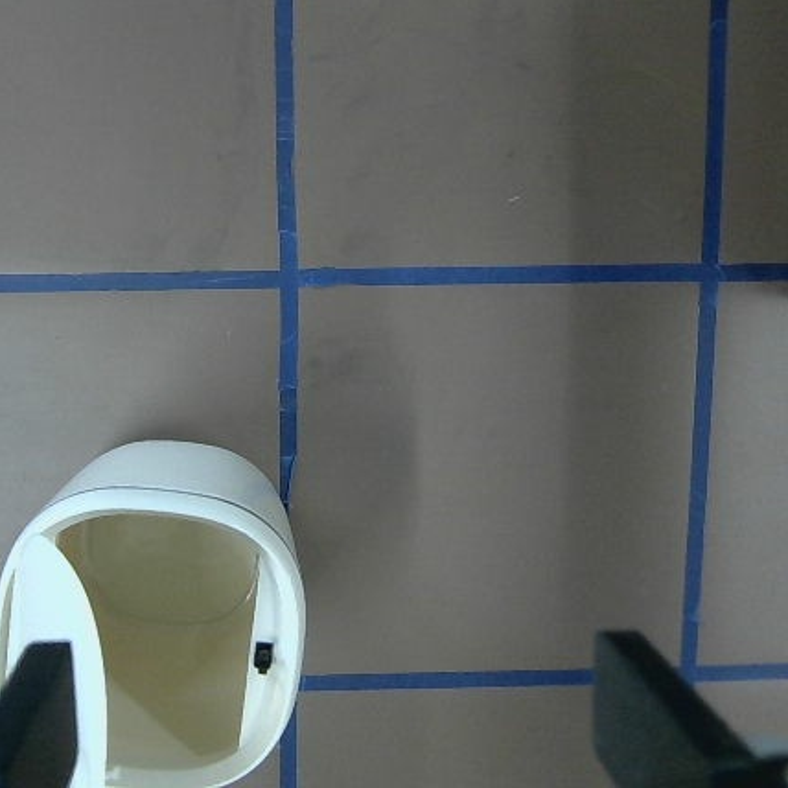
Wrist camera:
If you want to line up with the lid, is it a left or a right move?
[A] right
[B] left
B
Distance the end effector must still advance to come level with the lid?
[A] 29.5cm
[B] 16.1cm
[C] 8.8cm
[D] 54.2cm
B
